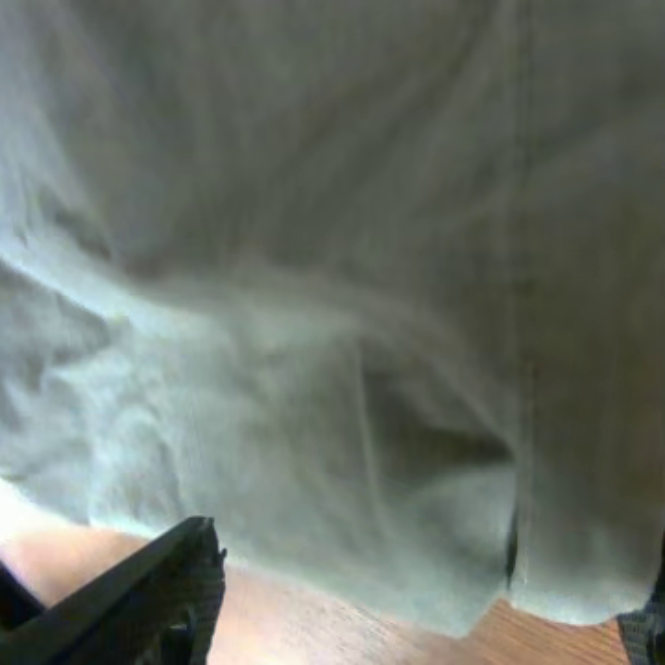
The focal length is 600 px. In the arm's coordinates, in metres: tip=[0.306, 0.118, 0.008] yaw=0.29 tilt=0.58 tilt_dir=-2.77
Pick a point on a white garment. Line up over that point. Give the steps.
White garment: pixel (263, 241)
Spot straight below the gripper: (459, 501)
Error right in the picture ~ -0.040 m
Error up in the picture ~ 0.040 m
Picture right, in the arm's axes = (cos(yaw), sin(yaw)) = (cos(0.29), sin(0.29)) = (0.958, 0.286)
Picture up, in the arm's axes = (-sin(yaw), cos(yaw)) = (-0.286, 0.958)
Move = error right * picture right + error up * picture up = -0.040 * (0.958, 0.286) + 0.040 * (-0.286, 0.958) = (-0.050, 0.027) m
Target = tip + move = (0.306, 0.118) + (-0.050, 0.027) = (0.256, 0.145) m
Distance to move = sqrt((-0.050)**2 + 0.027**2) = 0.057 m
Lined up before moving (within 0.02 m)? 0.057 >= 0.02, so no
